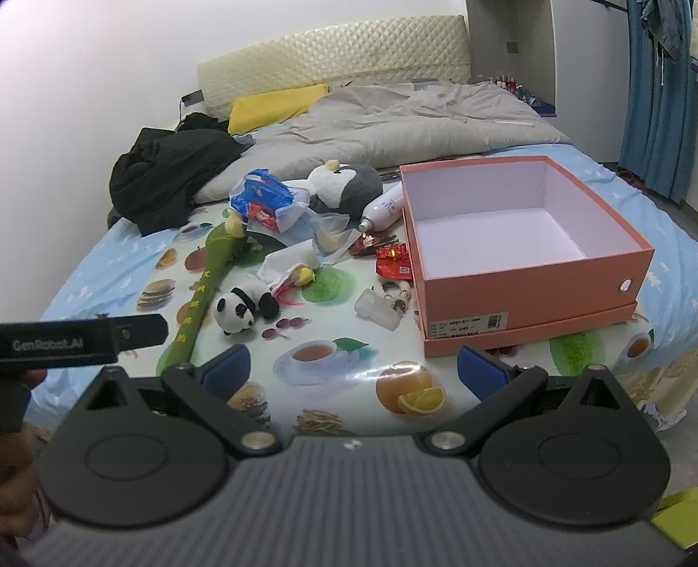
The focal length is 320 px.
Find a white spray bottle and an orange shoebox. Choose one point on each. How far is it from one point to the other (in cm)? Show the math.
White spray bottle: at (384, 212), depth ≈ 60.9 cm
Orange shoebox: at (528, 292), depth ≈ 31.3 cm
Difference in the image plane ≈ 18.7 cm
Depth difference = 60.9 - 31.3 = 29.6 cm
Straight-line distance = sqrt(difference in the image plane^2 + depth difference^2) = sqrt(18.7^2 + 29.6^2) = 35.0 cm
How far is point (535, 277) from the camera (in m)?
0.300
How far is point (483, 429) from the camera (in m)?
0.058
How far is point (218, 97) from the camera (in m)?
1.855
